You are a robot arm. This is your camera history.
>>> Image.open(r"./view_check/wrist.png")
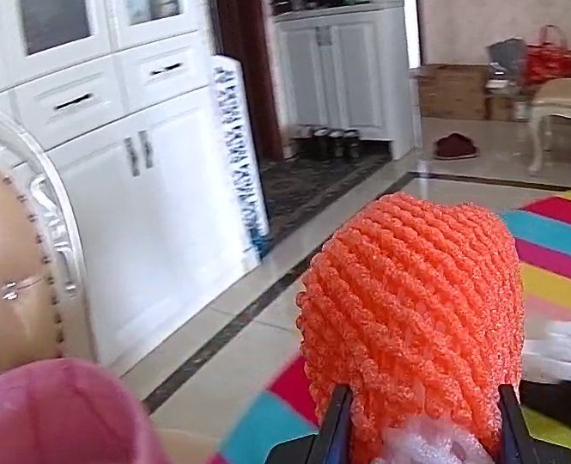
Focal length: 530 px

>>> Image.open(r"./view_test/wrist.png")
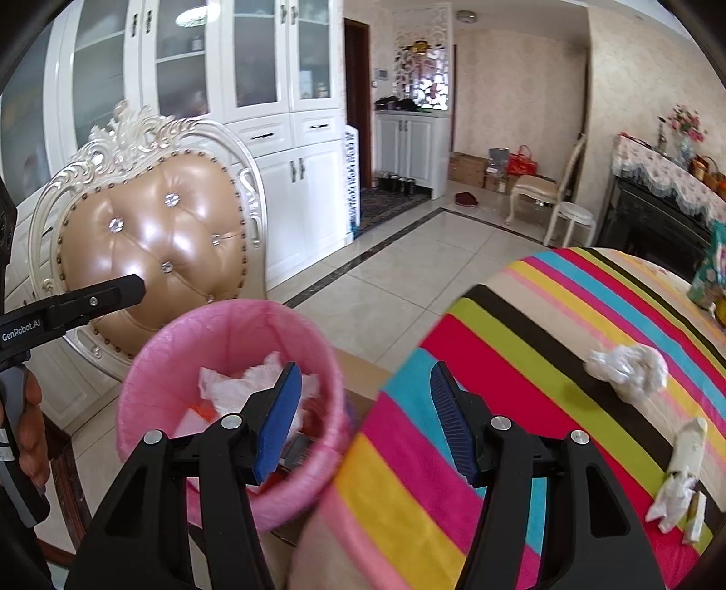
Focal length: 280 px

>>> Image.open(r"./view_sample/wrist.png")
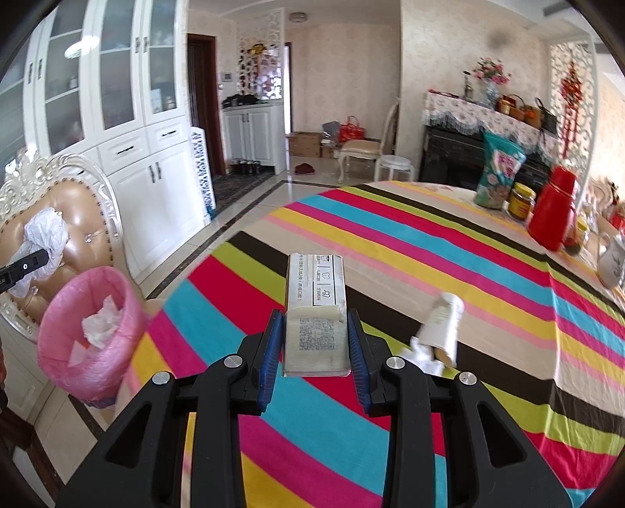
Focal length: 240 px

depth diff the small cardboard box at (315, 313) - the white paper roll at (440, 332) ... -0.12 m
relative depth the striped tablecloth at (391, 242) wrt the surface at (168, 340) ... 0.18 m
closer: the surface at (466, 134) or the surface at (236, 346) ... The surface at (236, 346)
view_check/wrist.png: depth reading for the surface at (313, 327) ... 0.13 m
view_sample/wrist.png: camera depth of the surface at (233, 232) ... 1.94 m
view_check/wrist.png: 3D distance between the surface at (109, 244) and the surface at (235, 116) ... 0.82 m
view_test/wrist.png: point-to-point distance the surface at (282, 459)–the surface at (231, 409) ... 0.08 m
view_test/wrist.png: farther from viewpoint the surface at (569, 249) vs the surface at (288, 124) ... The surface at (288, 124)
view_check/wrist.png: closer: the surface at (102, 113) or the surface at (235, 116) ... The surface at (102, 113)
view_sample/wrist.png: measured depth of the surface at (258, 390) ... 0.07 m
